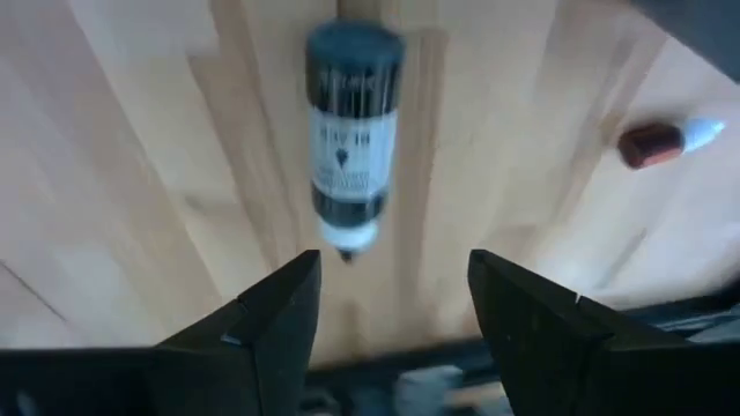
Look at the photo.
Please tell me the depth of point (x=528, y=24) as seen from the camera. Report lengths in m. About 0.151 metres
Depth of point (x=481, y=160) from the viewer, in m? About 0.198 metres
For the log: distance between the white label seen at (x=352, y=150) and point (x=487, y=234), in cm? About 13.7 centimetres
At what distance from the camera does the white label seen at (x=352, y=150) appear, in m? About 0.141 metres
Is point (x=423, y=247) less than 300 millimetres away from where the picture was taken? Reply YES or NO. YES
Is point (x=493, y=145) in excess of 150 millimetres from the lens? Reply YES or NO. YES
